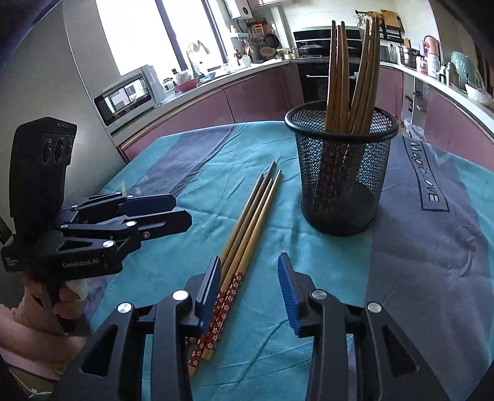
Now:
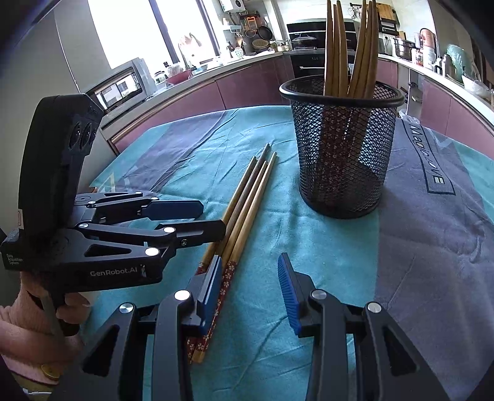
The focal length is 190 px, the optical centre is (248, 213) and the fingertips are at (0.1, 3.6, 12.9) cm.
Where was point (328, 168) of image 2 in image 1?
[327, 189]
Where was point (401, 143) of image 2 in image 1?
[399, 161]
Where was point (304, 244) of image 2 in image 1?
[303, 258]
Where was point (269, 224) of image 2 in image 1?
[273, 240]
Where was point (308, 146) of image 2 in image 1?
[310, 172]
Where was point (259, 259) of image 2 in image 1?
[264, 270]
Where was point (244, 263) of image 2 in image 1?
[250, 273]
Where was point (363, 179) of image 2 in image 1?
[359, 200]
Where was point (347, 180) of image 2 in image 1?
[344, 201]
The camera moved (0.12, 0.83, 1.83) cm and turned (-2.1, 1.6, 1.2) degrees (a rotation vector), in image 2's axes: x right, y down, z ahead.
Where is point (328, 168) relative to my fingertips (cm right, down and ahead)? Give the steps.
In image 1: (327, 189)
Lens distortion: too large to triangulate
Estimated depth ≈ 11.8 cm
Right of the camera ≈ 5.4 cm
Down from the camera ≈ -3.1 cm
Offset = (right, down, depth) - fingertips = (5.4, -3.1, 11.8) - (0.1, 3.6, 12.9) = (5.3, -6.7, -1.1) cm
Is that point where the fingertips would close? no
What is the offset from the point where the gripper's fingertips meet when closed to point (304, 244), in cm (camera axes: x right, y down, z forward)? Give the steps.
In image 1: (303, 258)
Lens distortion: small
With the camera's turn undone = (303, 258) rotated by (2.1, -1.6, -1.2) degrees = (298, 249)
Parallax in x = 298 - 304 = -6 px, too small to triangulate
Estimated depth ≈ 13.7 cm
Right of the camera ≈ 4.2 cm
Down from the camera ≈ 2.3 cm
Offset = (right, down, depth) - fingertips = (4.2, 2.3, 13.7) - (0.1, 3.6, 12.9) = (4.1, -1.3, 0.8) cm
Is that point where the fingertips would close? maybe
